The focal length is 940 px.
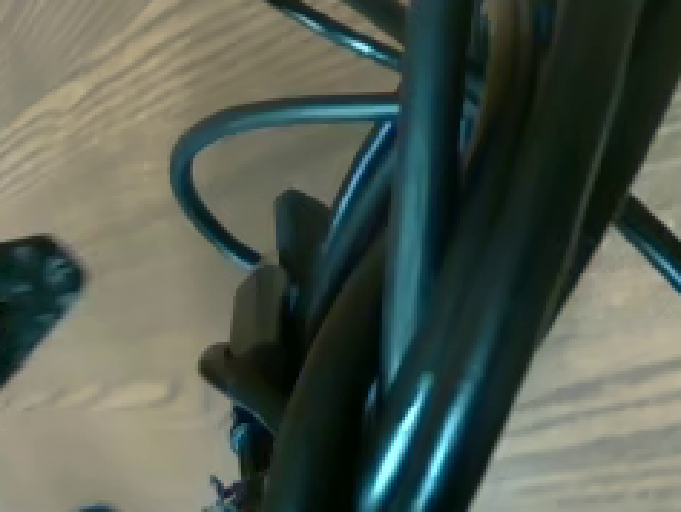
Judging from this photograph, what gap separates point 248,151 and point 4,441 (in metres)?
0.525

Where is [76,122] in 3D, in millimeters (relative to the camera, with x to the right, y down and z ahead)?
(-127, -65, 449)

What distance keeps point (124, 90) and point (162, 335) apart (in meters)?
0.145

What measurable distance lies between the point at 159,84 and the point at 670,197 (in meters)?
0.221

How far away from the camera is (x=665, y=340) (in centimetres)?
27.6

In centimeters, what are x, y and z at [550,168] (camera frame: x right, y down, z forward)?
(1.5, -0.6, 6.4)

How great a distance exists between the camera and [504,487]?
363 millimetres

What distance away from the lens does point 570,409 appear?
0.318 m

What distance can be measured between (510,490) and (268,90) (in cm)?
17.7

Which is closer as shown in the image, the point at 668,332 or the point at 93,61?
the point at 668,332

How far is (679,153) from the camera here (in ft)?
0.791

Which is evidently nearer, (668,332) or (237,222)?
(668,332)

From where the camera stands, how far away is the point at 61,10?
41.0cm

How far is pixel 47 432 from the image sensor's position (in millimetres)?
704

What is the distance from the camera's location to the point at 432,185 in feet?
0.221

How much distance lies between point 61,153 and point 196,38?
152 mm

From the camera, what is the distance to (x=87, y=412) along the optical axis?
62.8cm

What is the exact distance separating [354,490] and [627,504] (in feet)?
0.925

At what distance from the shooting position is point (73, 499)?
29.01 inches

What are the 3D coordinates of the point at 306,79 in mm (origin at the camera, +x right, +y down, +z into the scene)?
(-12, -62, 324)
